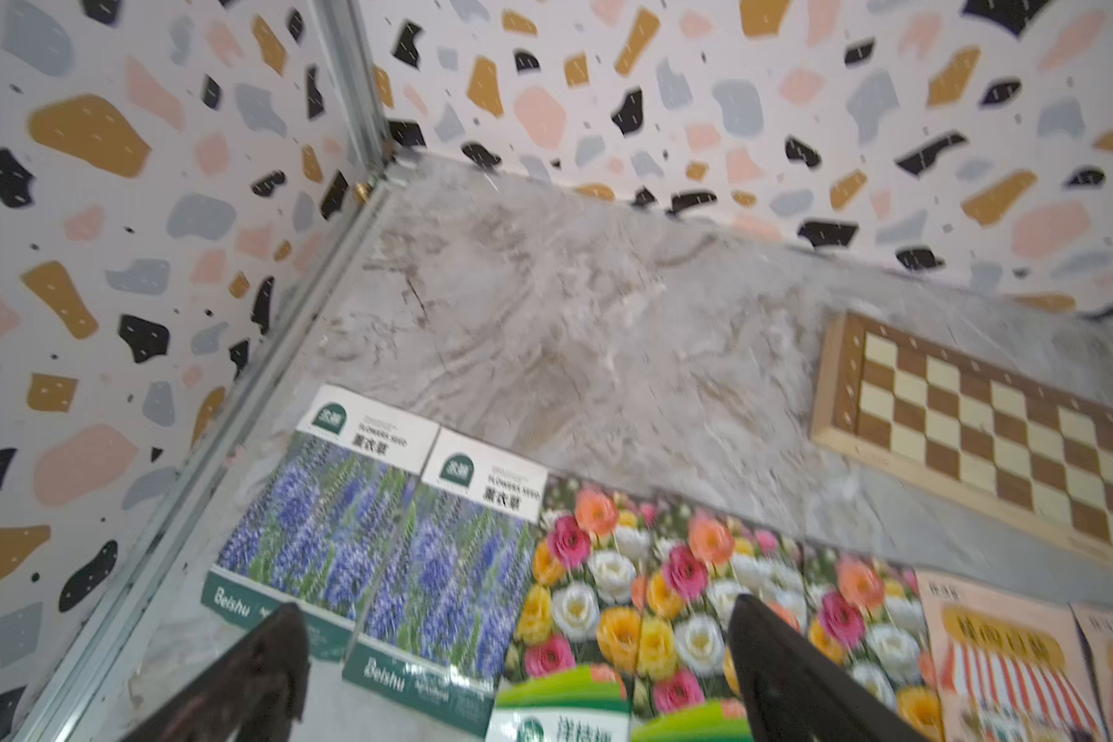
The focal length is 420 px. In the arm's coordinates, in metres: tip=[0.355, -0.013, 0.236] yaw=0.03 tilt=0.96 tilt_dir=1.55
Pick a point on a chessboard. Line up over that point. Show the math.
Chessboard: pixel (998, 441)
Where the gripper would land: (500, 620)
Gap right in the picture ≈ 0.391 m
Gap up in the picture ≈ 0.114 m
Picture right, in the arm's axes = (cos(yaw), sin(yaw)) = (cos(0.03), sin(0.03)) = (1.000, 0.030)
Picture up, in the arm's axes = (-sin(yaw), cos(yaw)) = (-0.030, 1.000)
Move = gap right * picture right + gap up * picture up = 0.391 * (1.000, 0.030) + 0.114 * (-0.030, 1.000) = (0.388, 0.126) m
New position = tip + move = (0.355, -0.013) + (0.388, 0.126) = (0.743, 0.113) m
Distance to move = sqrt(0.388^2 + 0.126^2) = 0.408 m
Already lined up (within 0.02 m)? 0.408 >= 0.02, so no
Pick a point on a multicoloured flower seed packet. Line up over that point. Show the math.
Multicoloured flower seed packet: pixel (868, 627)
Where the gripper would land: (500, 620)
Gap right in the picture ≈ 0.259 m
Gap up in the picture ≈ -0.006 m
Picture right, in the arm's axes = (cos(yaw), sin(yaw)) = (cos(0.03), sin(0.03)) = (1.000, 0.030)
Picture up, in the arm's axes = (-sin(yaw), cos(yaw)) = (-0.030, 1.000)
Move = gap right * picture right + gap up * picture up = 0.259 * (1.000, 0.030) + (-0.006) * (-0.030, 1.000) = (0.259, 0.002) m
New position = tip + move = (0.355, -0.013) + (0.259, 0.002) = (0.614, -0.011) m
Distance to move = sqrt(0.259^2 + 0.002^2) = 0.259 m
Already lined up (within 0.02 m)? 0.259 >= 0.02, so no
